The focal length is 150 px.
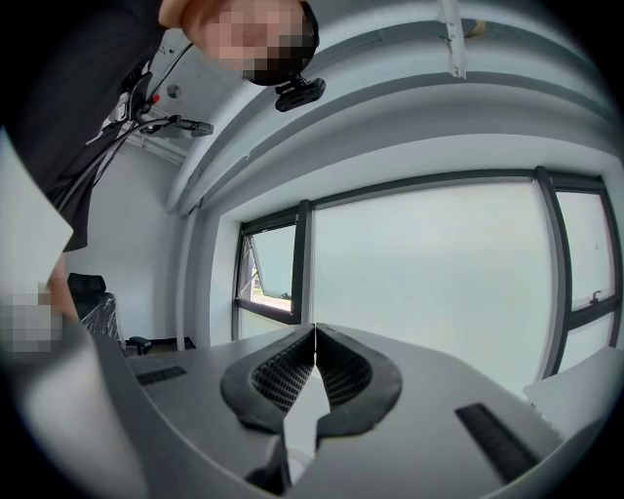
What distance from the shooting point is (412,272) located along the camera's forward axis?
2.236ft

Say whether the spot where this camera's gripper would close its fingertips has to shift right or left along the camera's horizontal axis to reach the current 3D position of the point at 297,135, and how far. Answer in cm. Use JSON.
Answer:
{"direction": "left", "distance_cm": 8.8}

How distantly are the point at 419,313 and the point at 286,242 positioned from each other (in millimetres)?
1092

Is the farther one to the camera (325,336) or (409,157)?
(409,157)

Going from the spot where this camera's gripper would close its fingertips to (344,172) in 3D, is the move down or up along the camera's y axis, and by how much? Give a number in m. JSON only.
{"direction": "up", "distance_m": 0.462}

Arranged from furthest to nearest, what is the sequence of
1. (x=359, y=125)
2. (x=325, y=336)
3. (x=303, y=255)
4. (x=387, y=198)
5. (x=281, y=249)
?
(x=281, y=249) > (x=303, y=255) > (x=387, y=198) > (x=359, y=125) > (x=325, y=336)

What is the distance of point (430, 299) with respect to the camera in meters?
0.611

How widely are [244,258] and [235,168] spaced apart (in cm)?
88.9

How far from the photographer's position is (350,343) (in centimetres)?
7.9

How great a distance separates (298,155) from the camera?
791 millimetres

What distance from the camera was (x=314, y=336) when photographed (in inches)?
4.00

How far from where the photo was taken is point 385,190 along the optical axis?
2.513 ft

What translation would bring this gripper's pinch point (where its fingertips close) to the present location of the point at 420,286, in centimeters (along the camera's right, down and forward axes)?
(55.0, 12.8, 54.3)

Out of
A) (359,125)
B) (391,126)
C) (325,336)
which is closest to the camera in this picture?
(325,336)

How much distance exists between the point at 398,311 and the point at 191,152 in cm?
163.2

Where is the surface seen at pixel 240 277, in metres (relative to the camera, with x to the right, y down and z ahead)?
(-0.775, 0.279, 1.437)

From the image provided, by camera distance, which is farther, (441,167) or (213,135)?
(213,135)

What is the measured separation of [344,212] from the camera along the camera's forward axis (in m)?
0.946

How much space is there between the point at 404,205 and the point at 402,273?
1.262ft

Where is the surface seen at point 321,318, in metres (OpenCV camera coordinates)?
(0.045, 0.449, 0.929)

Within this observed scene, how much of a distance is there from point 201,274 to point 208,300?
387 millimetres

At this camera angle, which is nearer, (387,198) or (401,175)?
(401,175)

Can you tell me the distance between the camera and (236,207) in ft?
3.714

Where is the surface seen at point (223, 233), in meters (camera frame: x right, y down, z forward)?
(-0.910, -0.173, 1.340)

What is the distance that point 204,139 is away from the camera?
2.066 feet

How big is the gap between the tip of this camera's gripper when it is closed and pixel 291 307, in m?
0.937

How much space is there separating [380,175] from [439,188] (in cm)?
34.8
